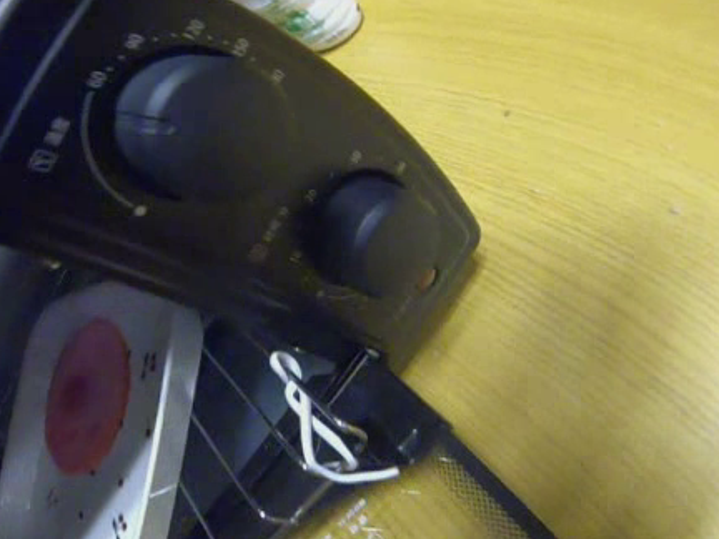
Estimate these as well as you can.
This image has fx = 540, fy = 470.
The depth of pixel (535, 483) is 0.18 meters.
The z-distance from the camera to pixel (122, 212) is 0.10 meters.
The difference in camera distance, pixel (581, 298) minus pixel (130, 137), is 0.11 meters.
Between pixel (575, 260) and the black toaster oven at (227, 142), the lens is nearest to the black toaster oven at (227, 142).
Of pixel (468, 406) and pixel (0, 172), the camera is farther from pixel (468, 406).
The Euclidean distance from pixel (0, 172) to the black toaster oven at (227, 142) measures 0.04 meters.
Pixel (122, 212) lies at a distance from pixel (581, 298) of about 0.17 meters.
